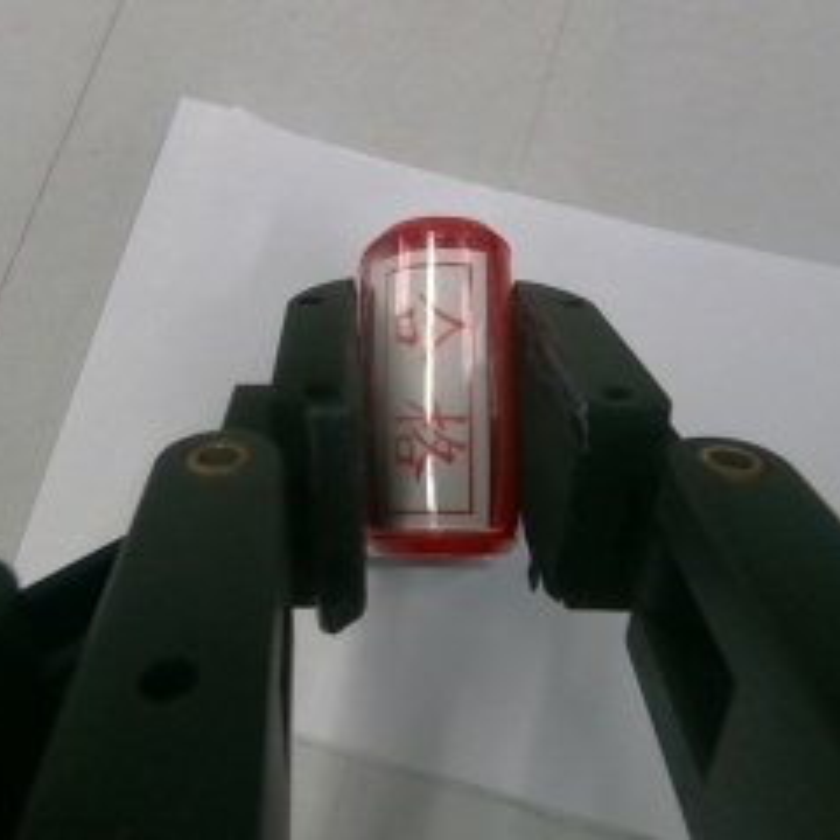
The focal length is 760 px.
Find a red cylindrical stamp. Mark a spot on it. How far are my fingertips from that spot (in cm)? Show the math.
Where the fingertips would meet: pixel (415, 387), depth ≈ 10.8 cm
Red cylindrical stamp: pixel (439, 397), depth ≈ 10.3 cm
Forward = object depth − fingertip depth = 10.3 − 10.8 = -0.5 cm
Right of the fingertips ≈ 0.3 cm
Down from the fingertips ≈ 0.2 cm
Total distance = √(forward² + right² + down²) = √((-0.5)² + 0.3² + 0.2²) = 0.6 cm
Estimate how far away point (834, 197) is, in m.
0.149
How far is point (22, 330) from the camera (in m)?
0.147
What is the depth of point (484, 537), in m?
0.102
